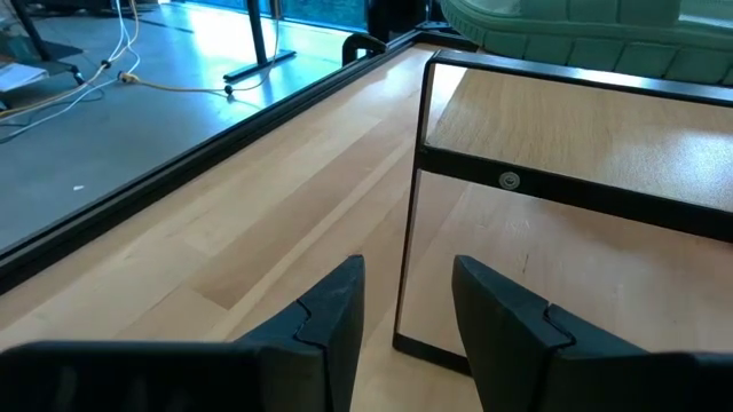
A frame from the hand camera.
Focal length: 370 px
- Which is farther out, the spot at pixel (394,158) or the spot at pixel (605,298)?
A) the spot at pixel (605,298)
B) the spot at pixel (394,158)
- B) the spot at pixel (394,158)
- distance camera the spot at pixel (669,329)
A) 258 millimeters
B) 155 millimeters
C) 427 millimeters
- A) 258 millimeters
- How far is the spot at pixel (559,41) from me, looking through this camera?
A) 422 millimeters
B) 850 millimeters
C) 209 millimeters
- C) 209 millimeters
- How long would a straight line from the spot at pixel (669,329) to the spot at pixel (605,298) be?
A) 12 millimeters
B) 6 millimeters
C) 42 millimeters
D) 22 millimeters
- C) 42 millimeters
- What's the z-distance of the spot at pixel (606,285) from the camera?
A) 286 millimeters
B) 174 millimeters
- A) 286 millimeters
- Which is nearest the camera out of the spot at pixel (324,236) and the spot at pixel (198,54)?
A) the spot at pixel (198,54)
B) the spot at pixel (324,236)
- B) the spot at pixel (324,236)
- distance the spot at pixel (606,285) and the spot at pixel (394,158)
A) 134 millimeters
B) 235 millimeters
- B) 235 millimeters
